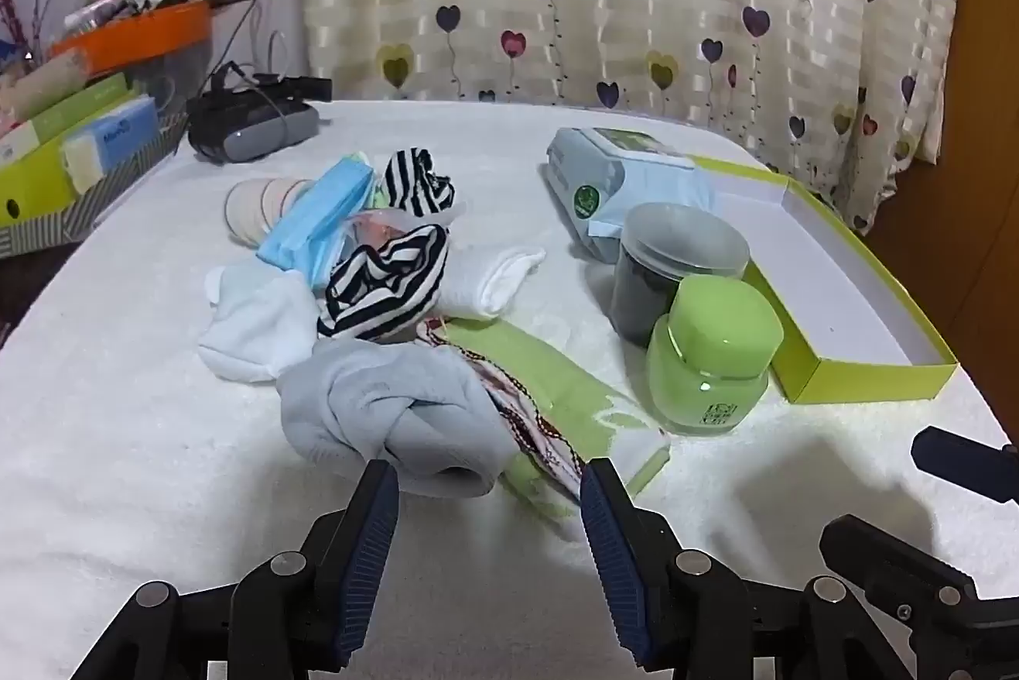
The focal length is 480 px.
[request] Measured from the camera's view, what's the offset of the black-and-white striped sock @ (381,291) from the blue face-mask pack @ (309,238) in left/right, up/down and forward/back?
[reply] Right 5.4 centimeters, down 3.7 centimeters and back 5.4 centimeters
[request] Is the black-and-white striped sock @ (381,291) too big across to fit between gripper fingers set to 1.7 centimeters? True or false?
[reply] True
